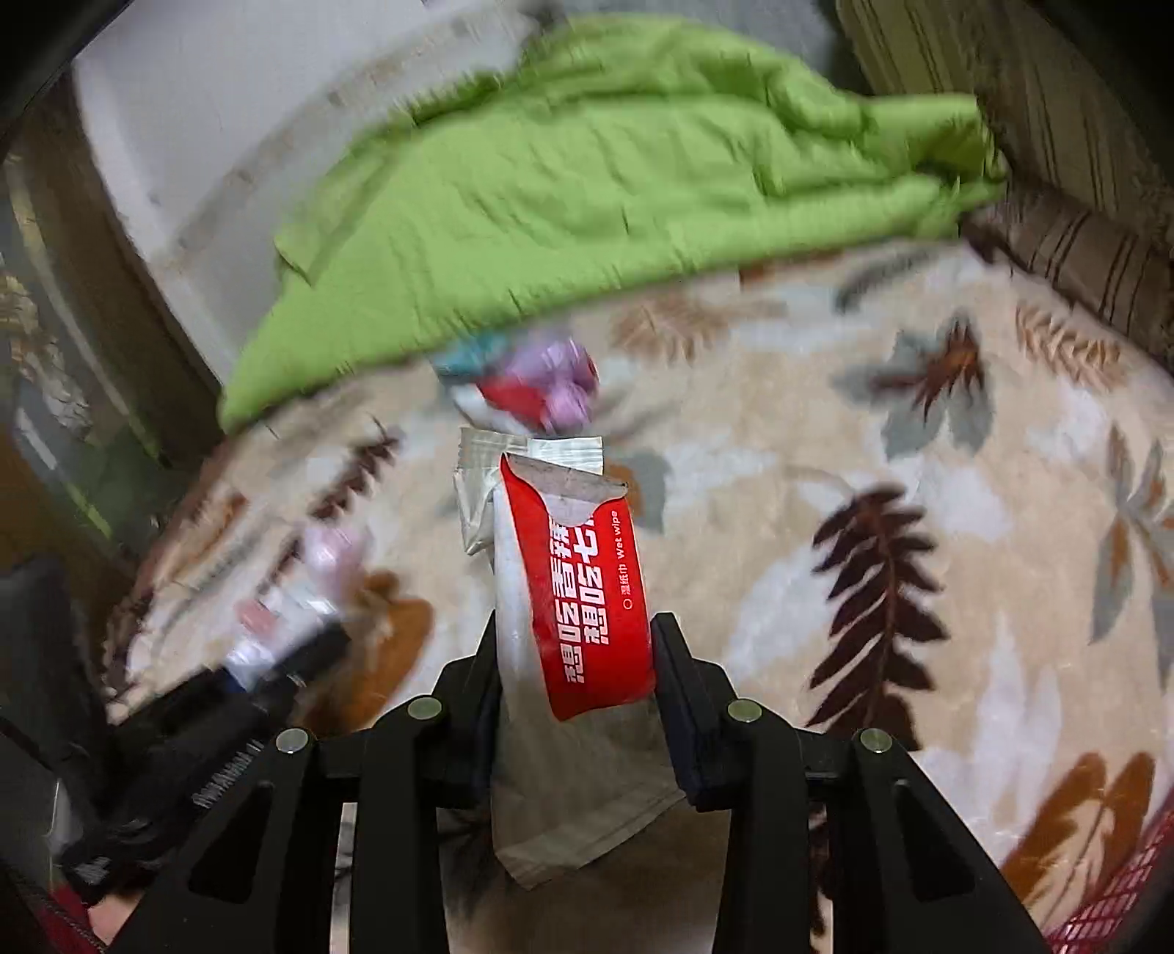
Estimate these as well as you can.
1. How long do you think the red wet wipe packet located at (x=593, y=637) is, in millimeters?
I'd put the red wet wipe packet located at (x=593, y=637) at 59mm.
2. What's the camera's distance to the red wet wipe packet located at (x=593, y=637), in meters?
Around 0.10m.
